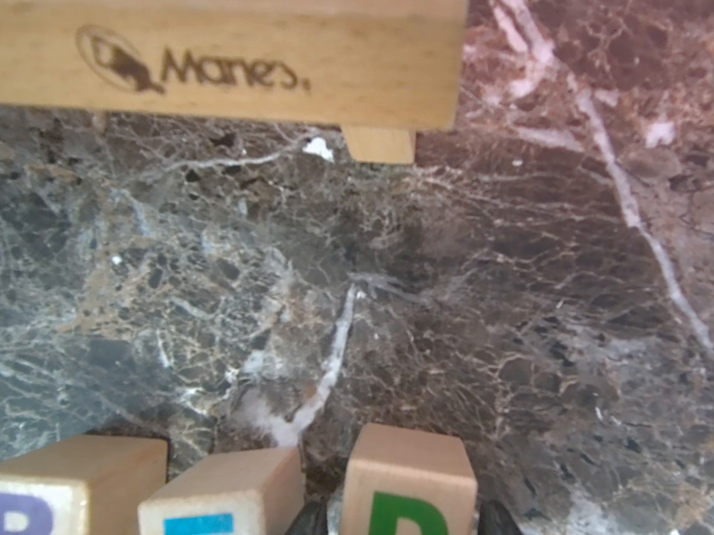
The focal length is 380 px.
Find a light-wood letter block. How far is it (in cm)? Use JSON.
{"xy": [410, 476], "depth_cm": 8.6}
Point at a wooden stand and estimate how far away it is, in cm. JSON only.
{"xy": [328, 42], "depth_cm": 5.7}
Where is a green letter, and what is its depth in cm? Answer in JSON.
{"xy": [391, 507], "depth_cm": 8.6}
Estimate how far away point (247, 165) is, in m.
0.115
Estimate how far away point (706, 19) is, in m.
0.110
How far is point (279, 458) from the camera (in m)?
0.103
